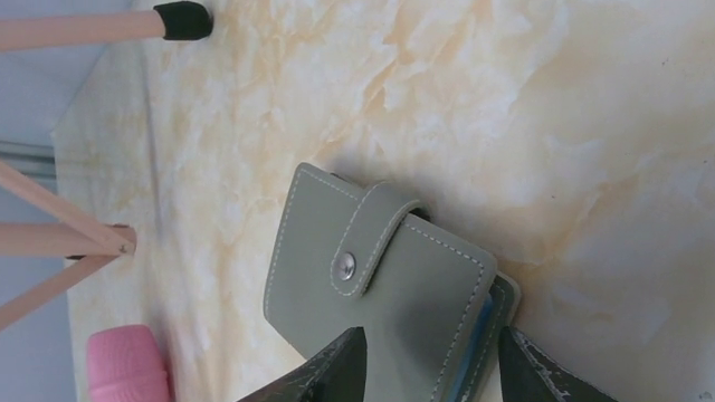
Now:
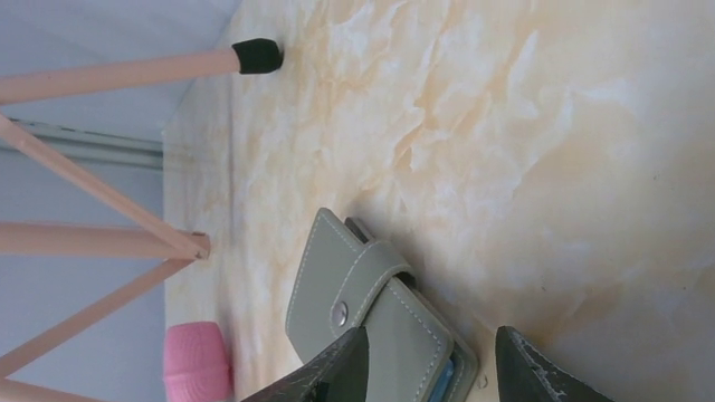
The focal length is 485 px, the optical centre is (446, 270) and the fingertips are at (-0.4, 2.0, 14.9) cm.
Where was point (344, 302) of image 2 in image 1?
[349, 251]
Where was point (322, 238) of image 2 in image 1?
[306, 193]
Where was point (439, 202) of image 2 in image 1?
[422, 136]
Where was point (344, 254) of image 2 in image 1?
[340, 203]
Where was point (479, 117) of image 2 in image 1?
[463, 41]
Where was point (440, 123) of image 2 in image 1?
[417, 56]
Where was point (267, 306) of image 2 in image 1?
[214, 294]
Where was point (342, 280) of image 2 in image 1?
[343, 230]
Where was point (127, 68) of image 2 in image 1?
[32, 23]
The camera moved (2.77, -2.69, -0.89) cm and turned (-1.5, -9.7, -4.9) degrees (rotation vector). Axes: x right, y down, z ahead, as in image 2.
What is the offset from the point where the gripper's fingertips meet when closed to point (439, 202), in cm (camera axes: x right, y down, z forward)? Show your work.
Match in image 1: (422, 136)
Lens distortion: small
Without the rotation = (422, 136) rotated by (1.5, 9.7, 4.9) degrees = (517, 123)
Shift in y = 123 - 202 = -79 px
Pixels from centre = 123 - 270 = -147 px
Depth = (focal length * move down - pixels from centre * move ahead) / shift = (485 * (-2.69) - (-147) * (-0.89)) / (-79) = (-1304.65 - 130.83) / (-79) = -1435.48 / (-79) = 18.2 cm
Right of the camera = (x - centre x) * depth / focal length = (439 - 446) * 18.2 / 485 = -0.3 cm
Down from the camera = (y - centre y) * depth / focal length = (202 - 270) * 18.2 / 485 = -2.6 cm
Offset = (right, down, depth) - fingertips = (-0.3, -2.6, 18.2) - (-0.4, 2.0, 14.9) = (0.1, -4.6, 3.3) cm
Would closing now pinch that exact spot? no
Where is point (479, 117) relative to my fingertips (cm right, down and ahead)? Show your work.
Match in image 1: (463, 41)
Lens distortion: small
Without the rotation = (463, 41) rotated by (1.5, 9.7, 4.9) degrees = (568, 25)
Shift in y = 25 - 117 = -92 px
Pixels from centre = 25 - 270 = -245 px
Depth = (focal length * move down - pixels from centre * move ahead) / shift = (485 * (-2.69) - (-245) * (-0.89)) / (-92) = (-1304.65 - 218.05) / (-92) = -1522.7 / (-92) = 16.6 cm
Right of the camera = (x - centre x) * depth / focal length = (479 - 446) * 16.6 / 485 = 1.1 cm
Down from the camera = (y - centre y) * depth / focal length = (117 - 270) * 16.6 / 485 = -5.2 cm
Offset = (right, down, depth) - fingertips = (1.1, -5.2, 16.6) - (-0.4, 2.0, 14.9) = (1.5, -7.2, 1.7) cm
Would closing now pinch that exact spot? no
